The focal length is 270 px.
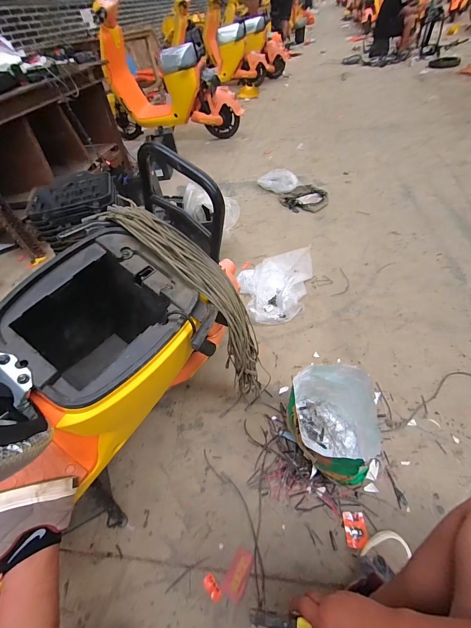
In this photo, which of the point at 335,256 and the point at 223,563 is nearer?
the point at 223,563

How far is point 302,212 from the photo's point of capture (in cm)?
164.0

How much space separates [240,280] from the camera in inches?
49.45

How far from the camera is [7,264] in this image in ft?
5.362

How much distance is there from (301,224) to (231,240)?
0.436 m

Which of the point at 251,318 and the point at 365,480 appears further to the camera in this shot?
the point at 251,318

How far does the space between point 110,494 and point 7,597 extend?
321mm

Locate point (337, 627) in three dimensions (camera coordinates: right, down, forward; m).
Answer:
(0.122, 0.374, 0.326)

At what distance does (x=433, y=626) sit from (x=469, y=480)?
0.583 meters

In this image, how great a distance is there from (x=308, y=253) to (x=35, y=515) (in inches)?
51.80

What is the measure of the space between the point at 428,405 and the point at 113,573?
3.211ft

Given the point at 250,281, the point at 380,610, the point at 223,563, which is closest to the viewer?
the point at 380,610

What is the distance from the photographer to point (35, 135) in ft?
5.110

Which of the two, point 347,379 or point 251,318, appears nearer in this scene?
point 347,379

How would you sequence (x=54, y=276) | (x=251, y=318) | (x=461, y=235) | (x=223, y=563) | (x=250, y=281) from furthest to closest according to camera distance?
1. (x=461, y=235)
2. (x=250, y=281)
3. (x=251, y=318)
4. (x=223, y=563)
5. (x=54, y=276)

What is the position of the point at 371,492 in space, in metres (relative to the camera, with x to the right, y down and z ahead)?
(0.358, 0.470, 0.719)

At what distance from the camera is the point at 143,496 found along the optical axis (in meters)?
0.769

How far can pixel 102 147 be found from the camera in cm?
185.2

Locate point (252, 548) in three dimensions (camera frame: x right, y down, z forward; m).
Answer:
(0.043, 0.576, 0.670)

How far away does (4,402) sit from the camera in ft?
1.127

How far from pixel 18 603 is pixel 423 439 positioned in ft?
3.136

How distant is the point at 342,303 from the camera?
1.138m

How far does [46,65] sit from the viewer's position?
4.986ft
